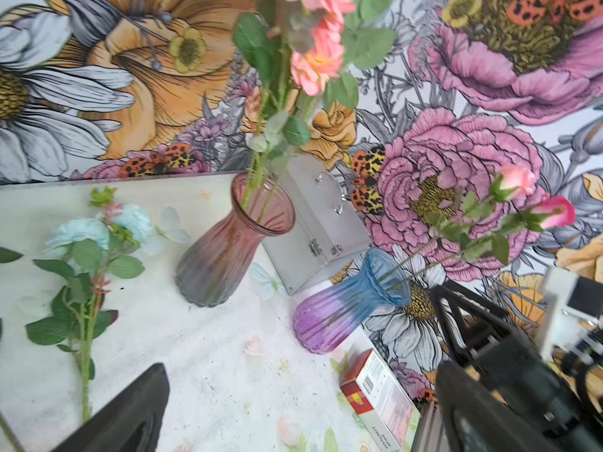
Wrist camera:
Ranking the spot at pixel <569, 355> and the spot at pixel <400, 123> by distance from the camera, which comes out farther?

the spot at pixel <400, 123>

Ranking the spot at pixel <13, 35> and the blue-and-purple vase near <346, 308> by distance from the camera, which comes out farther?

the blue-and-purple vase near <346, 308>

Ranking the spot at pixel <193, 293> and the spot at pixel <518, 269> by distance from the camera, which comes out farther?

the spot at pixel <518, 269>

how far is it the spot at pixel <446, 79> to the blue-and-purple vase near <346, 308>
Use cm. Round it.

47 centimeters

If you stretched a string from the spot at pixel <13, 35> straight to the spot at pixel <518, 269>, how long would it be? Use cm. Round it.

83 centimeters

